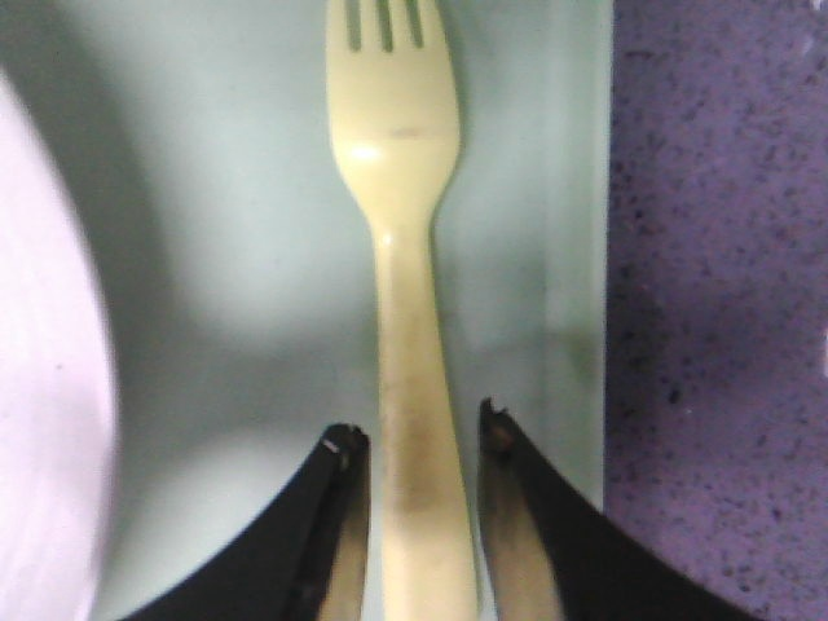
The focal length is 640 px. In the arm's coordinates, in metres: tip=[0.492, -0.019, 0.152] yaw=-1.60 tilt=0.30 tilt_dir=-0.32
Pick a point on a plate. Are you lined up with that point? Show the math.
Plate: pixel (58, 421)
Going straight down, the gripper lands at: (415, 432)
Error right in the image ≈ -0.068 m
Error up in the image ≈ 0.010 m
Image right, in the arm's axes = (cos(yaw), sin(yaw)) = (cos(-1.60), sin(-1.60)) = (-0.029, -1.000)
Image up, in the arm's axes = (-sin(yaw), cos(yaw)) = (1.000, -0.029)
Move = error right × image right + error up × image up = -0.068 × (-0.029, -1.000) + 0.010 × (1.000, -0.029) = (0.012, 0.068) m
New position = tip + move = (0.492, -0.019) + (0.012, 0.068) = (0.504, 0.049) m
Distance to move = √(0.012² + 0.068²) = 0.069 m
Lined up (within 0.02 m)? 0.069 ≥ 0.02, so no
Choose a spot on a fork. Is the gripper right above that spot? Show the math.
Fork: pixel (392, 97)
Going straight down, the gripper lands at: (415, 432)
Error right in the image ≈ -0.004 m
Error up in the image ≈ 0.071 m
Image right, in the arm's axes = (cos(yaw), sin(yaw)) = (cos(-1.60), sin(-1.60)) = (-0.029, -1.000)
Image up, in the arm's axes = (-sin(yaw), cos(yaw)) = (1.000, -0.029)
Move = error right × image right + error up × image up = -0.004 × (-0.029, -1.000) + 0.071 × (1.000, -0.029) = (0.071, 0.002) m
New position = tip + move = (0.492, -0.019) + (0.071, 0.002) = (0.563, -0.017) m
Distance to move = √(0.071² + 0.002²) = 0.071 m
Lined up (within 0.02 m)? 0.071 ≥ 0.02, so no
